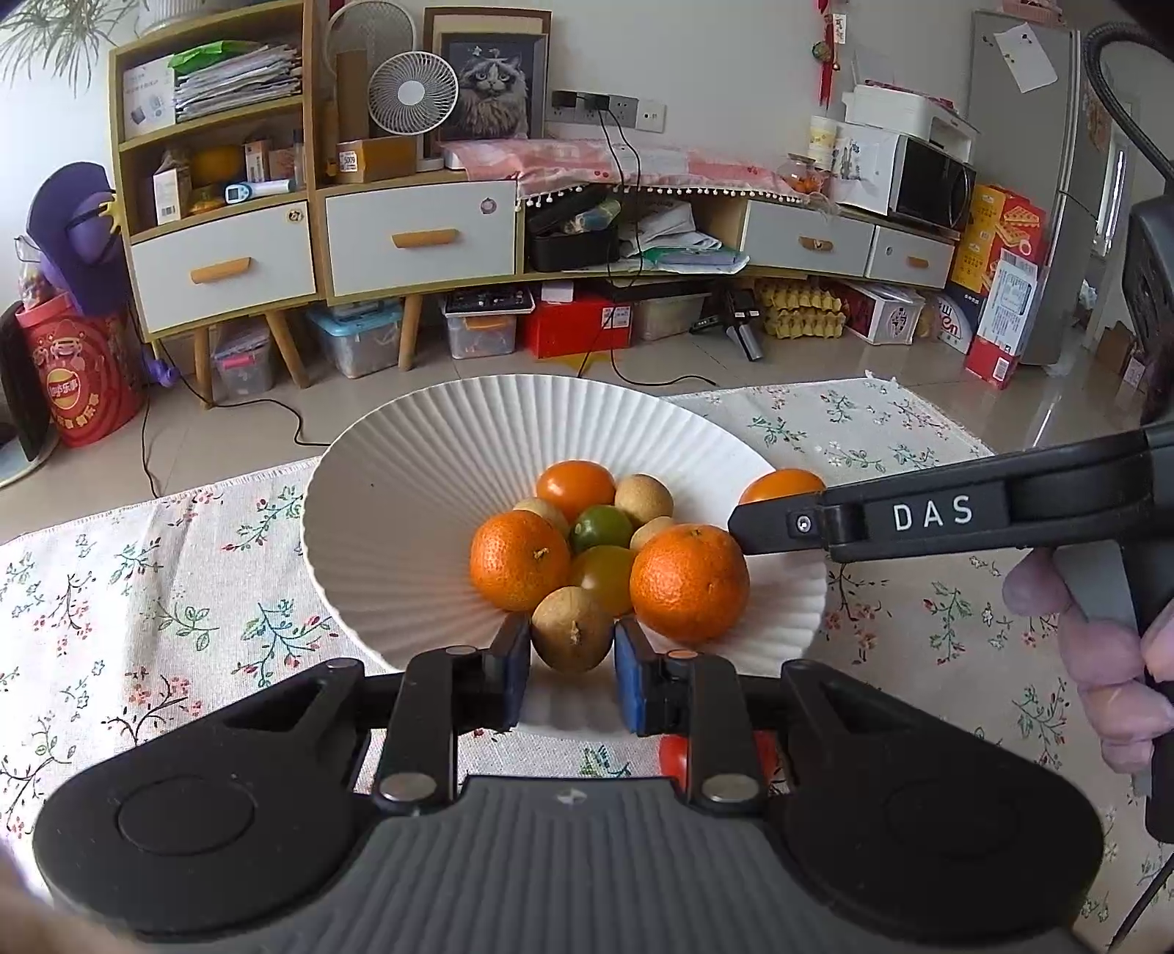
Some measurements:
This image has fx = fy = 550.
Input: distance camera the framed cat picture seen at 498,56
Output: approximately 89.3 centimetres
